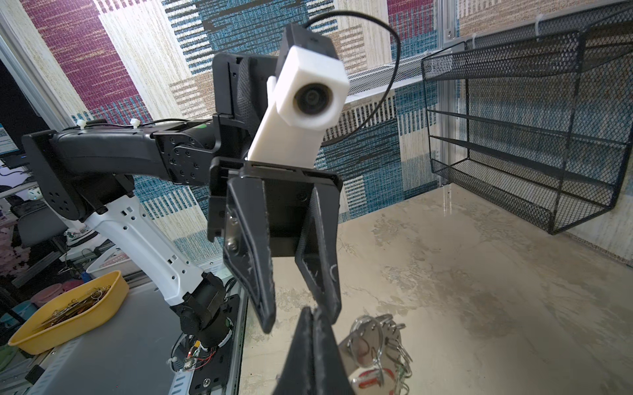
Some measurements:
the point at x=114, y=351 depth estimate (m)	0.538
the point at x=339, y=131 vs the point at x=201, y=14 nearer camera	point at x=201, y=14
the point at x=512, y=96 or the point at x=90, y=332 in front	point at x=512, y=96
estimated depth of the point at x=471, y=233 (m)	0.544
